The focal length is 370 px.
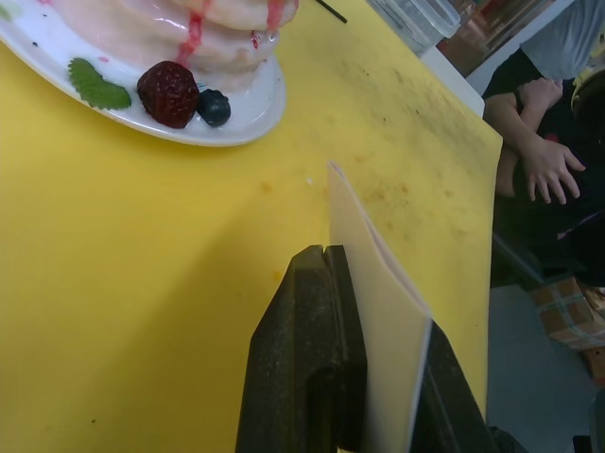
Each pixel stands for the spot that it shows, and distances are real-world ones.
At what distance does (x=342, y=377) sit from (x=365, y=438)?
1.1 cm

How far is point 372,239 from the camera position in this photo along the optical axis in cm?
6.7

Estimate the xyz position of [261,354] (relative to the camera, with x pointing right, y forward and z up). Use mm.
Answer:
(-6, 59, -20)

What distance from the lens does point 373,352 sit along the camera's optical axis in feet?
0.182

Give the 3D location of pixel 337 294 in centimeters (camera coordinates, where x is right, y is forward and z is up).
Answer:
(0.7, 6.3, -1.2)

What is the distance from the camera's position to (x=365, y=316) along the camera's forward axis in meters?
0.059

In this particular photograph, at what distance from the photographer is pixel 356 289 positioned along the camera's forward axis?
0.211ft

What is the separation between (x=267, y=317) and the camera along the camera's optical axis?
2.53 inches

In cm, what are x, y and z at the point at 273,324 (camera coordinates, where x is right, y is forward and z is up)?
(-0.4, 6.1, -1.6)

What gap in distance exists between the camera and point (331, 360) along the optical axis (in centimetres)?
5.3

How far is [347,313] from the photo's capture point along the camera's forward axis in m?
0.060

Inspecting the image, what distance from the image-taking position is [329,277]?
2.63 inches

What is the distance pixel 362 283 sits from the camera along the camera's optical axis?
0.063 metres
